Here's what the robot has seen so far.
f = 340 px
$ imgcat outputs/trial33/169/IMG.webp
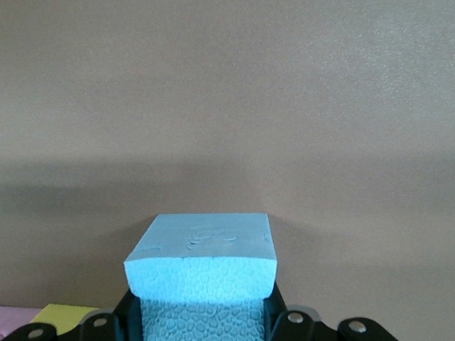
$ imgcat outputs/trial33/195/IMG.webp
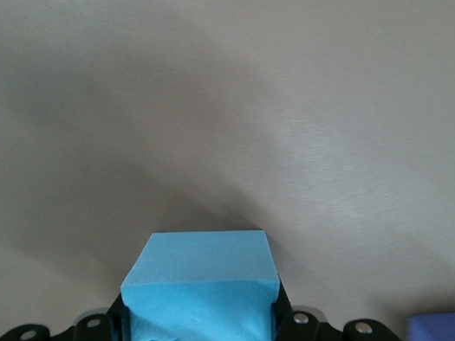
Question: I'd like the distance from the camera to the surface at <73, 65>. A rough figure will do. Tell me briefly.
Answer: 16 centimeters.

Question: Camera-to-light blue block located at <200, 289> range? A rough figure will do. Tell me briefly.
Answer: Its depth is about 12 centimeters.

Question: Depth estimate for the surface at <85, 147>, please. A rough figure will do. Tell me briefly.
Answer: 17 centimeters from the camera.

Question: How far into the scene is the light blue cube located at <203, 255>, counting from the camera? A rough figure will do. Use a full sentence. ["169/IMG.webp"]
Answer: The light blue cube located at <203, 255> sits about 13 centimeters away.

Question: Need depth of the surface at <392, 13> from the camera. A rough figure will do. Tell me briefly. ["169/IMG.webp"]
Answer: Its depth is about 16 centimeters.

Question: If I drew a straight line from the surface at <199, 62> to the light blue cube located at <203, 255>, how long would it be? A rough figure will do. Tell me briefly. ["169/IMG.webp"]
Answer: Looks like 10 centimeters.

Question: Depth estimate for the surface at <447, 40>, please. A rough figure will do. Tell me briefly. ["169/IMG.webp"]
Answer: The camera is 16 centimeters from the surface at <447, 40>.

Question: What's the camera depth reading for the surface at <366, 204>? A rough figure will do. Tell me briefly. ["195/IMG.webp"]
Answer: Roughly 18 centimeters.

